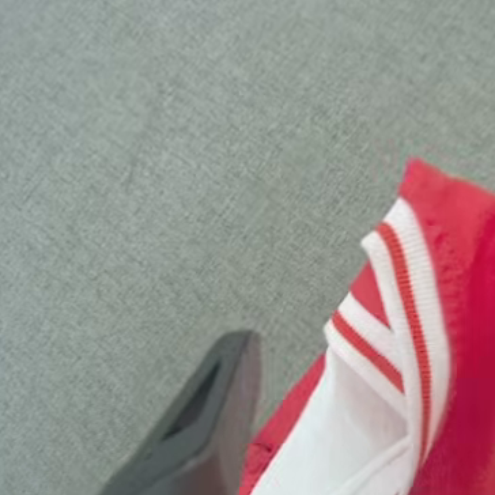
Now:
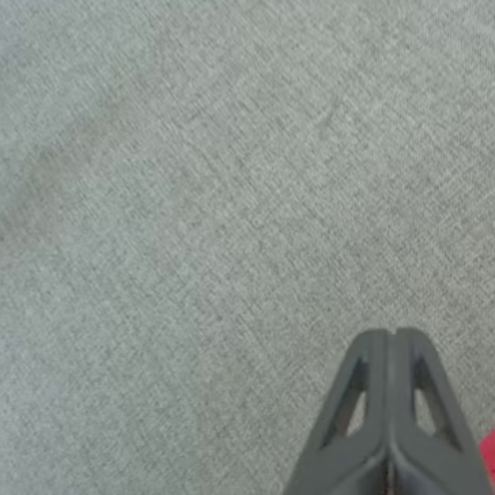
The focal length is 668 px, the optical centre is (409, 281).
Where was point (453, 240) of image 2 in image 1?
[239, 255]
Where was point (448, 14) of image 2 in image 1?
[209, 64]
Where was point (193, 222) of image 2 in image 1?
[45, 286]
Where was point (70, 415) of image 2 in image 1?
out of view
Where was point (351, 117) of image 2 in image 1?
[147, 171]
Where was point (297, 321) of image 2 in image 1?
[136, 348]
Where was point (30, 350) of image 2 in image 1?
out of view
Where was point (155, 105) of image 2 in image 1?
out of view
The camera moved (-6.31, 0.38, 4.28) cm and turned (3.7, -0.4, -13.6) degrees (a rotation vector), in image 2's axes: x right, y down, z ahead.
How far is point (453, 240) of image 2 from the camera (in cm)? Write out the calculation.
Match in image 1: (239, 255)
Lens distortion: small
With the camera's turn undone = (239, 255) rotated by (-3.7, 0.4, 13.6) degrees = (250, 259)
Disparity in x = 250 - 453 = -203 px
Pixels from centre = 250 - 409 = -159 px
Depth = (focal length · move right - pixels from centre · move ahead) / disparity = (668 · (-6.31) - (-159) · 4.28) / (-203) = (-4215.08 - (-680.52)) / (-203) = -3534.56 / (-203) = 17.4 cm
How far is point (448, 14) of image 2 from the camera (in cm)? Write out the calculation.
Match in image 1: (209, 64)
Lens distortion: small
With the camera's turn undone = (209, 64) rotated by (-3.7, 0.4, 13.6) degrees = (268, 72)
Disparity in x = 268 - 448 = -180 px
Pixels from centre = 268 - 409 = -141 px
Depth = (focal length · move right - pixels from centre · move ahead) / disparity = (668 · (-6.31) - (-141) · 4.28) / (-180) = (-4215.08 - (-603.48)) / (-180) = -3611.6 / (-180) = 20.1 cm
